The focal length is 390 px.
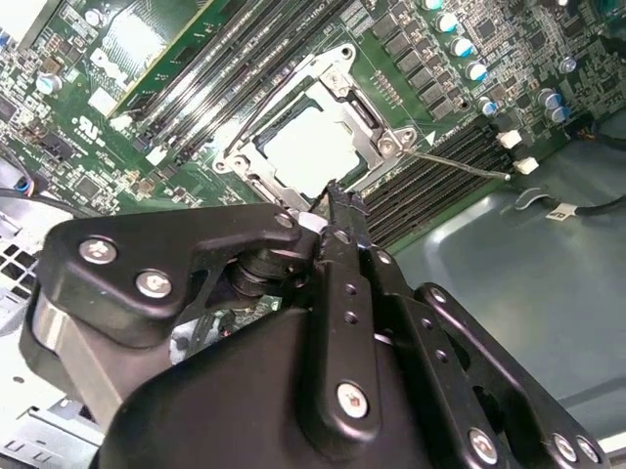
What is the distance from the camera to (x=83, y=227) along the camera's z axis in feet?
0.236

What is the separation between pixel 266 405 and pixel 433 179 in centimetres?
19.1

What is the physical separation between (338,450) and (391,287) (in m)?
0.058

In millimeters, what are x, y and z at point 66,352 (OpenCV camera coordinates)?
(-44, 21, 68)

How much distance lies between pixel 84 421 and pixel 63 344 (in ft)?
0.734

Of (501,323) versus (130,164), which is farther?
(130,164)

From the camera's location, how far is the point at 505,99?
204 millimetres

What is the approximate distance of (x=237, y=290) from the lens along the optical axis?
10.8 cm

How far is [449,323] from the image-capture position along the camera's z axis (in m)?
0.107

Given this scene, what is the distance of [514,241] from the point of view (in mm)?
205

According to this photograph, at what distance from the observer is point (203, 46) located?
0.618ft

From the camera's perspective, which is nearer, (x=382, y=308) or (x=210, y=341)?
(x=382, y=308)

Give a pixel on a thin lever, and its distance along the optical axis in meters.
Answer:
(454, 163), 0.218 meters

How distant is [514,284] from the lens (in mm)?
187

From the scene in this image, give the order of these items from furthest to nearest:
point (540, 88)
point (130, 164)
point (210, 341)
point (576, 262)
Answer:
1. point (210, 341)
2. point (130, 164)
3. point (540, 88)
4. point (576, 262)

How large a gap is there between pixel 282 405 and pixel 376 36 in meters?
0.180

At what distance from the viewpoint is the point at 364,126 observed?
208mm

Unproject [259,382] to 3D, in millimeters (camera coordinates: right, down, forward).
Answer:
(-9, 25, 65)
